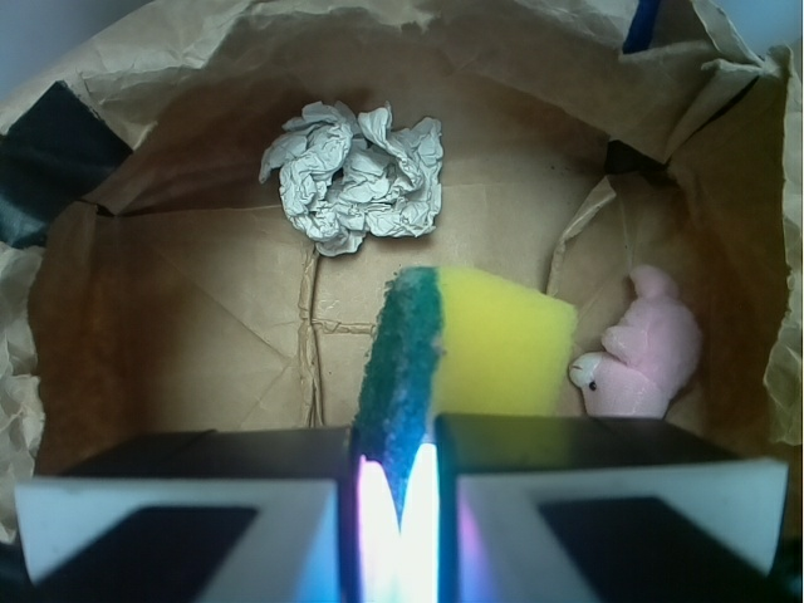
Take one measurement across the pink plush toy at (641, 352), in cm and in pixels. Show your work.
True size ≈ 4.2 cm
Edge pixels: (607, 330), (687, 382)
Size in the image = √((687 - 607)² + (382 - 330)²) = 95 px
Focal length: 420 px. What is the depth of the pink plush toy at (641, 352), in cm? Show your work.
Distance = focal length × true size / size in the image = 420 × 4.2 / 95 = 18.6 cm
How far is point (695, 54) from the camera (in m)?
0.102
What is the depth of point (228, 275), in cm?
18.8
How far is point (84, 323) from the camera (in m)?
0.171
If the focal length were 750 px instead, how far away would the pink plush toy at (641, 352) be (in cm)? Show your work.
Distance = focal length × true size / size in the image = 750 × 4.2 / 95 = 33.2 cm
